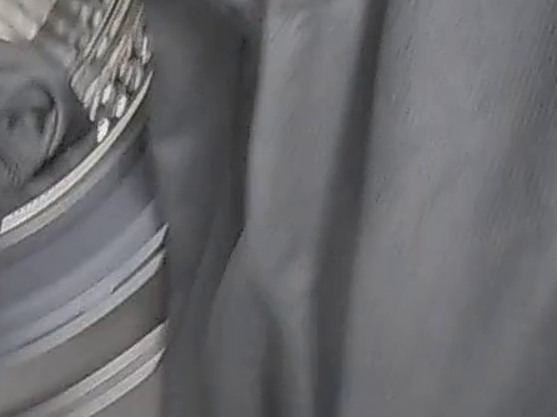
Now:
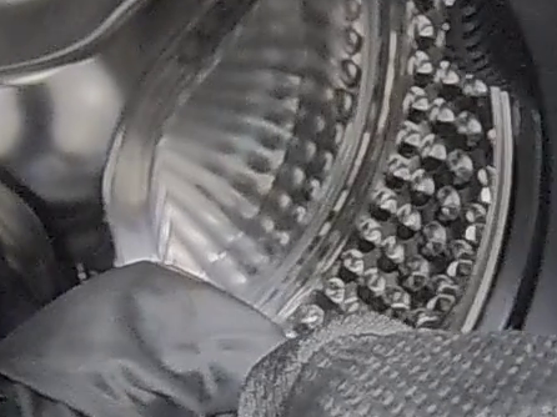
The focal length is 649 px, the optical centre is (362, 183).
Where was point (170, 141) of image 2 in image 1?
out of view
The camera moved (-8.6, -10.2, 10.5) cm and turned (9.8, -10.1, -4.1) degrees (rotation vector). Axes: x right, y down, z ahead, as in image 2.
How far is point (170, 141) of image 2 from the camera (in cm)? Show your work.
Same point in image 1: out of view, so can't triangulate
Depth ≈ 39.4 cm
